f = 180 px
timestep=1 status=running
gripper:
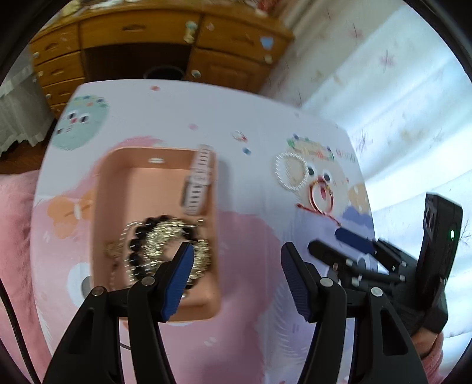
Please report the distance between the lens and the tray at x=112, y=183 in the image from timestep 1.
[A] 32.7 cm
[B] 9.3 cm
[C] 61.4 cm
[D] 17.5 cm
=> D
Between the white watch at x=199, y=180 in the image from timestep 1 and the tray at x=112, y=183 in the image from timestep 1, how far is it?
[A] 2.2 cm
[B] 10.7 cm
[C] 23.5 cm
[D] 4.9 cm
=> B
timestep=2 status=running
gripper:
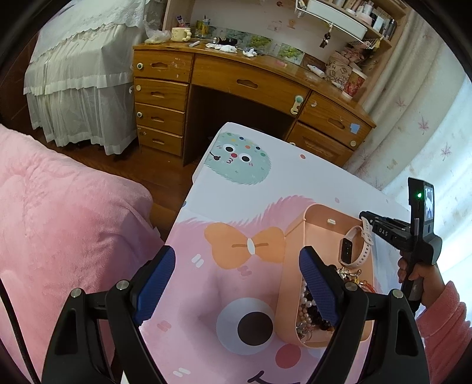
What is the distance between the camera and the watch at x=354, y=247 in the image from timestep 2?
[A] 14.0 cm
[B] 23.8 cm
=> B
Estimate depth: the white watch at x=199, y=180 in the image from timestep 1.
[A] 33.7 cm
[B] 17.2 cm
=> B
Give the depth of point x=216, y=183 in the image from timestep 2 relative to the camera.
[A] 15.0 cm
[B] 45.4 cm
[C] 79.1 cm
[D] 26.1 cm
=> D
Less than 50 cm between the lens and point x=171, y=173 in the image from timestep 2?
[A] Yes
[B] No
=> B
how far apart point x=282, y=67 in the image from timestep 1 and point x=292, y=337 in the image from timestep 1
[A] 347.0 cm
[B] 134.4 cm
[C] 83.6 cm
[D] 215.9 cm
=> C
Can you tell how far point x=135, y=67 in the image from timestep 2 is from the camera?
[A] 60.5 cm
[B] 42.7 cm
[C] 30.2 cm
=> A
